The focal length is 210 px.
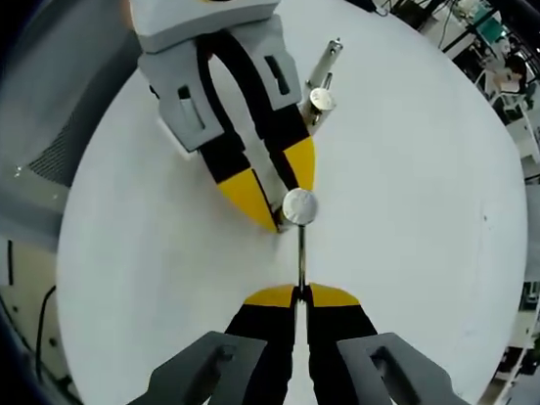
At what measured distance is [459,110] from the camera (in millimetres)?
260

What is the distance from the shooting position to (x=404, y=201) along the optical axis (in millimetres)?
191

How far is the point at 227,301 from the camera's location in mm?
150

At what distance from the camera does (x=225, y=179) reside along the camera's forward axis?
0.106 m

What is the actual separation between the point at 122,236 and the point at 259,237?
12.0 cm

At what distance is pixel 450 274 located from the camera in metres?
0.188

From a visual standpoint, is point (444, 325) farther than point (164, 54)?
Yes

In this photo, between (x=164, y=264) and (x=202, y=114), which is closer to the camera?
(x=202, y=114)

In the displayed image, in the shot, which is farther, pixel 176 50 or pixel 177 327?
pixel 177 327

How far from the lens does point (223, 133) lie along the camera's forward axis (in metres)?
0.100

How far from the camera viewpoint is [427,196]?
0.199 metres

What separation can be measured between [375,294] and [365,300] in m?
0.012

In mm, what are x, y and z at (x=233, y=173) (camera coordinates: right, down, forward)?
(-19, -15, 106)

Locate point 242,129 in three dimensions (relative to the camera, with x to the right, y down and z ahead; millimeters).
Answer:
(-26, -64, 175)

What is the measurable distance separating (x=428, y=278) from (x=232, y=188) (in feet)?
0.788

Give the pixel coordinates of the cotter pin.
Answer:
(302, 253)

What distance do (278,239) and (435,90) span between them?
389mm

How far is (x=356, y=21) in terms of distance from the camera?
248mm
